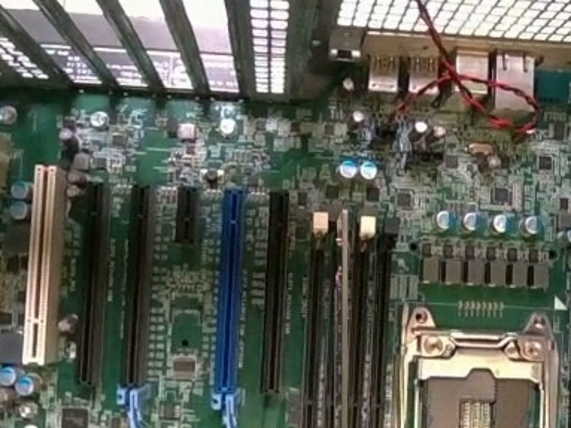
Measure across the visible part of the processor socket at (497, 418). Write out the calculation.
Actual size ≈ 7.4 cm
Edges: (401, 412), (556, 422)
Size in the image = √((556 − 401)² + (422 − 412)²) = 155 px
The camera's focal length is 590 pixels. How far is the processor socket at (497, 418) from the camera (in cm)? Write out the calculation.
Distance = focal length × actual size / size in the image = 590 × 7.4 / 155 = 28.2 cm
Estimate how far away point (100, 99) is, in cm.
27.0
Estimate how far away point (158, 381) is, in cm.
26.7
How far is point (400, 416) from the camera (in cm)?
26.9
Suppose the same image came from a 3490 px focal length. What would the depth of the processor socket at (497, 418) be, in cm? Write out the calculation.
Distance = focal length × actual size / size in the image = 3490 × 7.4 / 155 = 166.6 cm
